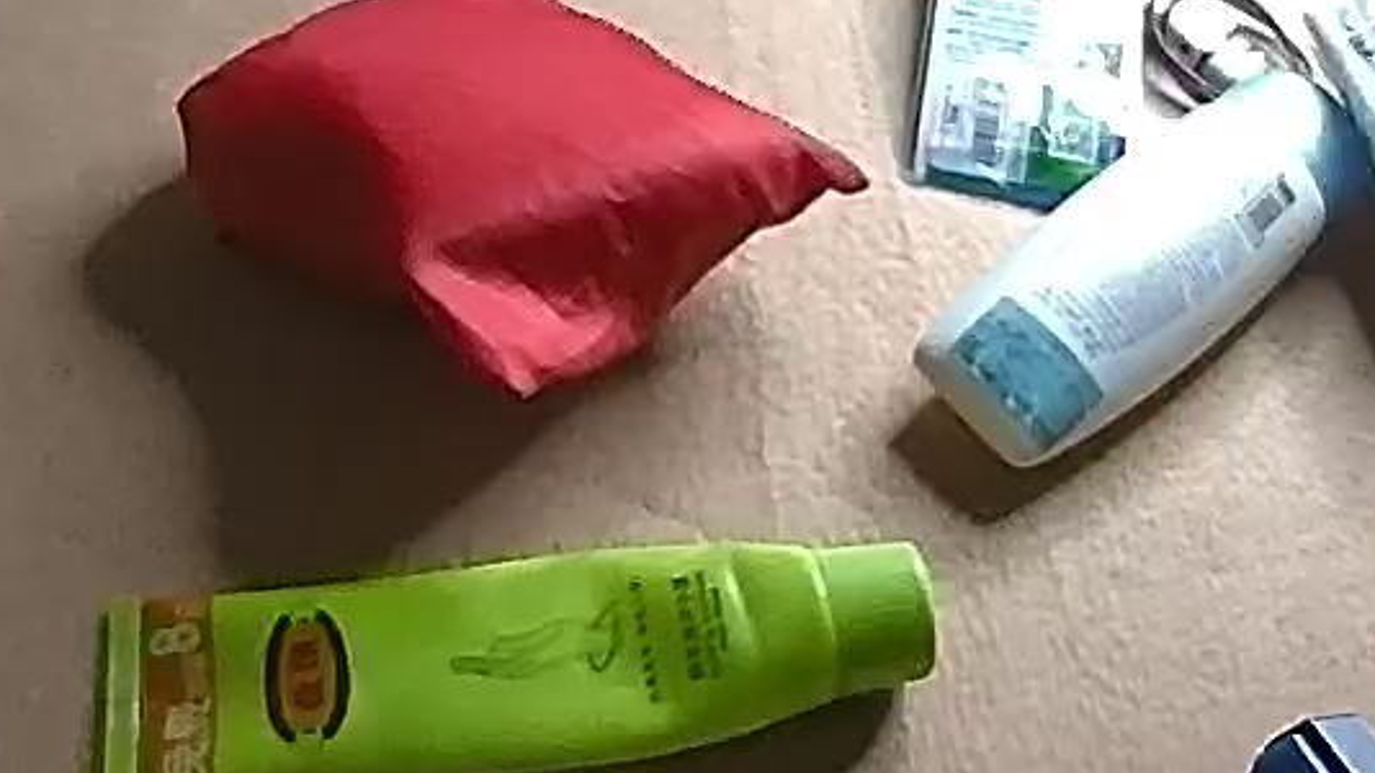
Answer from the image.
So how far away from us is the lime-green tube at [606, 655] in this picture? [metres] 0.289 metres
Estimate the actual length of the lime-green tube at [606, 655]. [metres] 0.159 metres
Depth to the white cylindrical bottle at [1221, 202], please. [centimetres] 35.4 centimetres
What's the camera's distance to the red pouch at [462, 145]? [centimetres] 32.3 centimetres
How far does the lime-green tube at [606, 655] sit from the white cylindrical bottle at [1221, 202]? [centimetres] 18.2 centimetres
